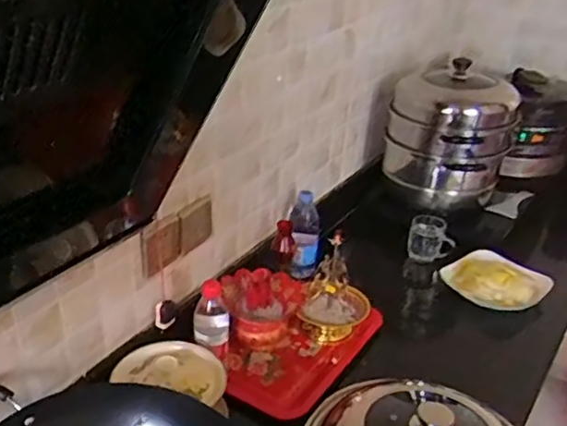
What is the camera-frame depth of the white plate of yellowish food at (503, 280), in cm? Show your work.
Edges: (448, 264), (538, 304)
Physical size across the view ≈ 21.8 cm
Size in pixels = √((538 - 448)² + (304 - 264)²) = 98 px
Focal length ≈ 600 px
Depth = focal length · physical size / size in pixels = 600 · 21.8 / 98 = 133.5 cm
